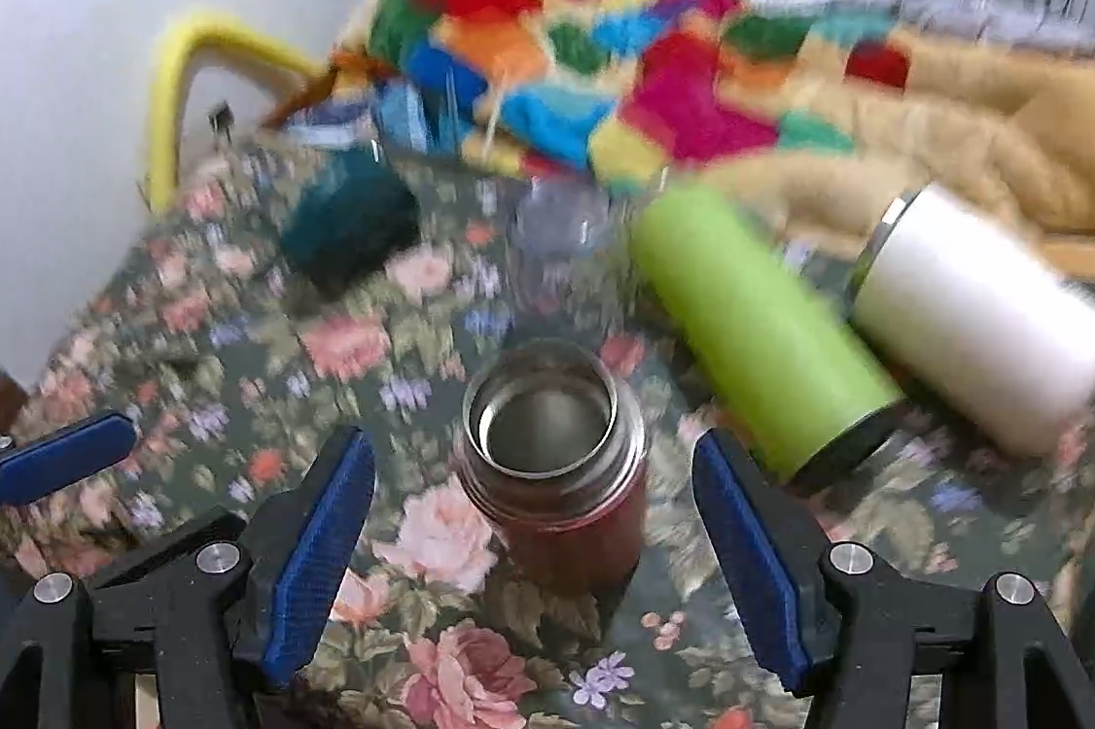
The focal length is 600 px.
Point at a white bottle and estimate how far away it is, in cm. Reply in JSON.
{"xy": [982, 319], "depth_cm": 21.4}
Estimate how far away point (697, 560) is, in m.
0.241
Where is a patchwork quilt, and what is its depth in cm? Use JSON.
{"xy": [642, 56], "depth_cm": 72.1}
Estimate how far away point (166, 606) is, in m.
0.060
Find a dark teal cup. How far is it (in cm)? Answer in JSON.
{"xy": [351, 222], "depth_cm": 36.7}
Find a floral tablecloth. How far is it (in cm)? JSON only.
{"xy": [497, 678], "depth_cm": 22.1}
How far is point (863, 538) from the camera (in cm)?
22.9
